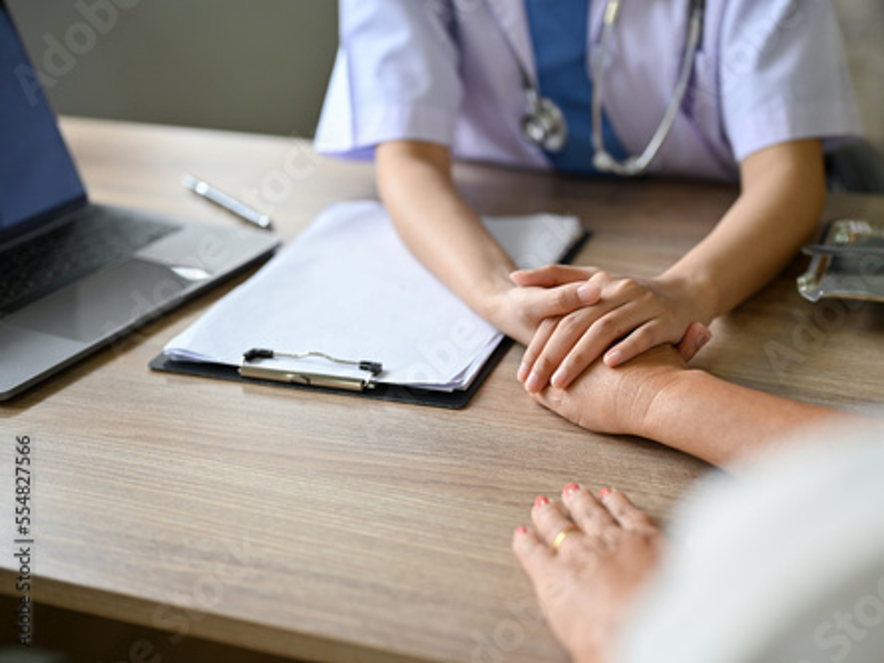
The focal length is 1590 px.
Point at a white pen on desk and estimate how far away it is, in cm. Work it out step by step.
Pixel: (227, 202)
Endpoints: (184, 178), (271, 227)
Span in the image = √((271 - 184)² + (227 - 178)²) = 100 px
Real span ≈ 8.8 cm
Depth = focal length · real span / span in the image = 1590 · 8.8 / 100 = 139.9 cm
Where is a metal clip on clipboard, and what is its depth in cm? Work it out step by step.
Pixel: (305, 375)
Endpoints: (241, 365), (375, 377)
Span in the image = √((375 - 241)² + (377 - 365)²) = 135 px
Real span ≈ 9.4 cm
Depth = focal length · real span / span in the image = 1590 · 9.4 / 135 = 110.7 cm
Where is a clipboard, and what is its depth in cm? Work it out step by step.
Pixel: (381, 389)
Endpoints: (154, 369), (588, 233)
Span in the image = √((588 - 154)² + (369 - 233)²) = 455 px
Real span ≈ 31.8 cm
Depth = focal length · real span / span in the image = 1590 · 31.8 / 455 = 111.1 cm
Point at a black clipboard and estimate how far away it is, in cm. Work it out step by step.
Pixel: (373, 391)
Endpoints: (150, 367), (512, 343)
Span in the image = √((512 - 150)² + (367 - 343)²) = 363 px
Real span ≈ 24.6 cm
Depth = focal length · real span / span in the image = 1590 · 24.6 / 363 = 107.8 cm
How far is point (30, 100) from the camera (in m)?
1.351
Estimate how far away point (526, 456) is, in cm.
101.8
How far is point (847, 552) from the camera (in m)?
0.671
